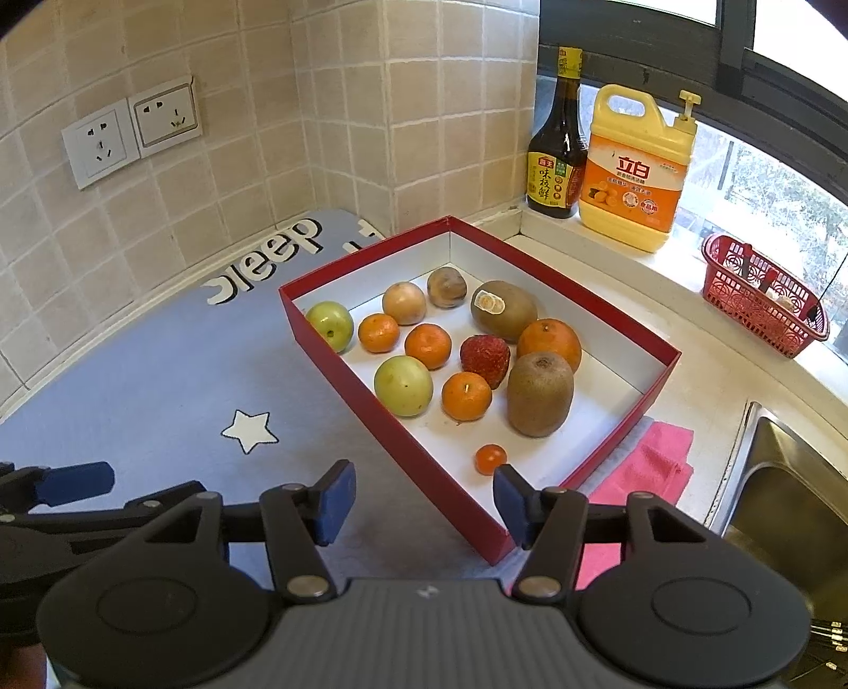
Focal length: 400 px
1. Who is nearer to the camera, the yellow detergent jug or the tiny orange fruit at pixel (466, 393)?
tiny orange fruit
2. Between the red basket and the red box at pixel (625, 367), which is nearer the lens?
red box
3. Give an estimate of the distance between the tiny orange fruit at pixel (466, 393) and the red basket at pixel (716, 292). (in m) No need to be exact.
0.36
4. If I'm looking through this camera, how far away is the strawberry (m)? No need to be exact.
0.33
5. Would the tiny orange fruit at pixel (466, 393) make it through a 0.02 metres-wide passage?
no
